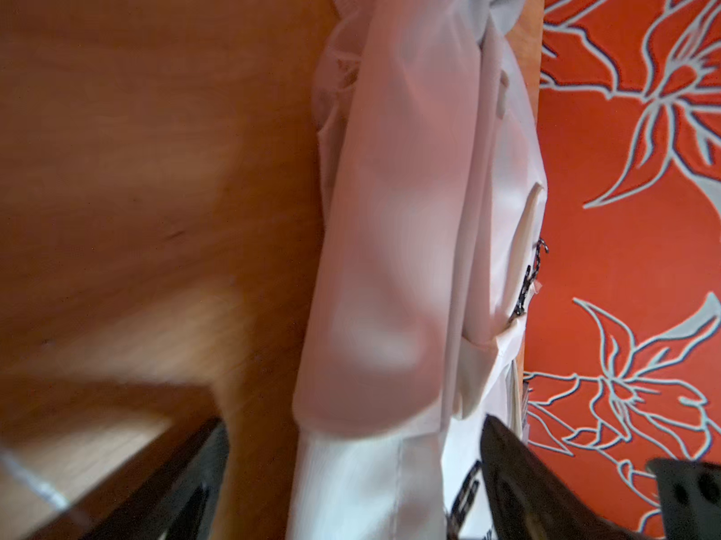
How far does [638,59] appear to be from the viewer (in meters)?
0.425

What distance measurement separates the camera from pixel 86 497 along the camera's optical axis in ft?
0.241

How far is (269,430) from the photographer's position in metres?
0.117

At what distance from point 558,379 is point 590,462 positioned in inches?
7.34

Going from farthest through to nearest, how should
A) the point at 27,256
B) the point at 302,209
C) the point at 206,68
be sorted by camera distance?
the point at 302,209 → the point at 206,68 → the point at 27,256

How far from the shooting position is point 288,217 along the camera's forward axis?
0.364 feet

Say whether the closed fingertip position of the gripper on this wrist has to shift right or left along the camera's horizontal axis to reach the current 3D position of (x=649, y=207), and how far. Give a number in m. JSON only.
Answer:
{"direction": "right", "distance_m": 0.443}

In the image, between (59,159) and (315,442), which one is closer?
(59,159)

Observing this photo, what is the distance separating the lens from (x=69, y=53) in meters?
0.060

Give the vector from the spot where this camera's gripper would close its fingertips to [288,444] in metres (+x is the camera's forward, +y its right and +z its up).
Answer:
(0.030, -0.026, -0.019)

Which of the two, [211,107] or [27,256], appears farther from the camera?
[211,107]

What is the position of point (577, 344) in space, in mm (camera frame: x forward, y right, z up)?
(603, 417, -134)

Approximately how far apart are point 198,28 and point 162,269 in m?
0.062

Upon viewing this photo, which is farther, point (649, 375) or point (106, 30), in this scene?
point (649, 375)

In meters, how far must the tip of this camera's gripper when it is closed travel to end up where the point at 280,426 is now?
0.039

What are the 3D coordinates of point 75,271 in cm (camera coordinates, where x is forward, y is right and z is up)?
(6.6, -6.4, 0.0)

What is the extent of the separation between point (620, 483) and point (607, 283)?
41.2cm

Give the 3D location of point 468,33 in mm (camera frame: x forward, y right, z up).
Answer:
(111, 40, 82)

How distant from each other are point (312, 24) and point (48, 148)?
0.091m

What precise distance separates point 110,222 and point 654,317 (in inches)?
27.84

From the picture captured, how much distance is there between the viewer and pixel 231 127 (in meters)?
0.090

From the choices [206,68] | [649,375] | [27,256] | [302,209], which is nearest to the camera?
[27,256]

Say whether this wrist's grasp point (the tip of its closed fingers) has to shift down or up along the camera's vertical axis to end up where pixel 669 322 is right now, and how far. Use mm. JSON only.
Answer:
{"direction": "down", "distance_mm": 31}

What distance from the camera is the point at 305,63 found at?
10.8 cm

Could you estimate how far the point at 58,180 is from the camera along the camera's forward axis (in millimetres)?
62

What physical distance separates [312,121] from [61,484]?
120 millimetres

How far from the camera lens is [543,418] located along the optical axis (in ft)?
2.297
